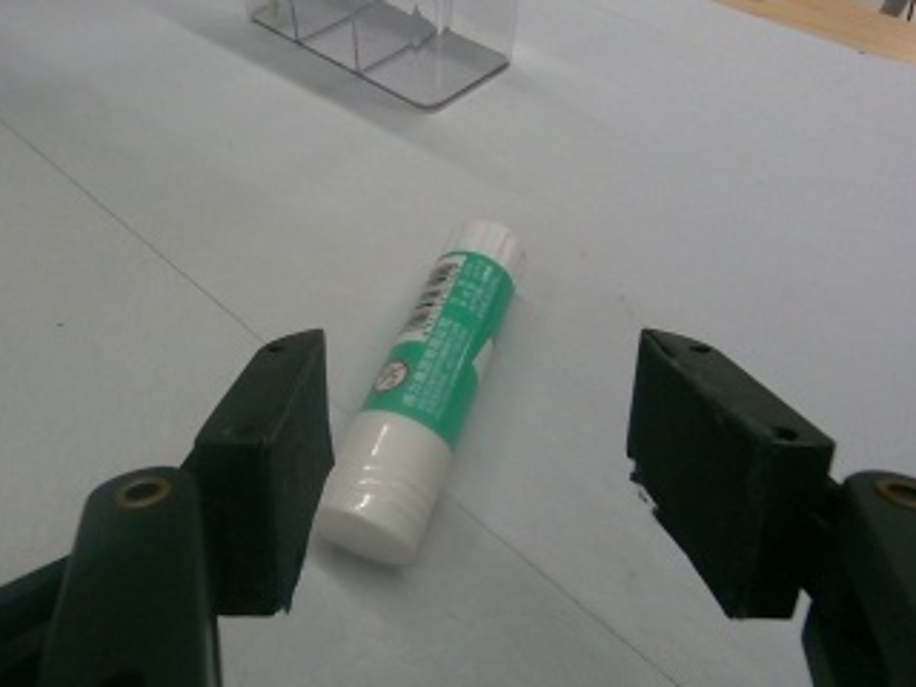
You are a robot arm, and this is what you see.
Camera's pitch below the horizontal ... 53°
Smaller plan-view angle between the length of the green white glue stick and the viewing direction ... 17°
